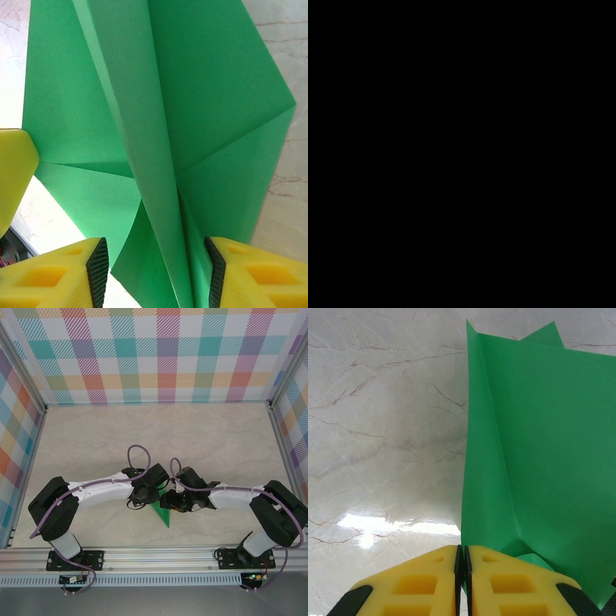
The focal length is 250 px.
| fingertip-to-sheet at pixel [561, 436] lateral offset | 4.9 cm to the right |
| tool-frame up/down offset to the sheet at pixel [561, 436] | 3.0 cm up |
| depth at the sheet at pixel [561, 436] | 12.4 cm |
